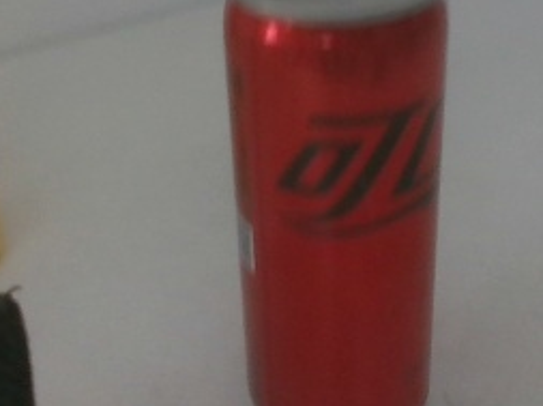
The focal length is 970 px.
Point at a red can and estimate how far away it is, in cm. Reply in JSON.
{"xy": [331, 149], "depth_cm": 23.1}
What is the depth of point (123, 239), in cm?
40.0
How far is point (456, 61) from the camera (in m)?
0.526
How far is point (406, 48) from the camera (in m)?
0.222
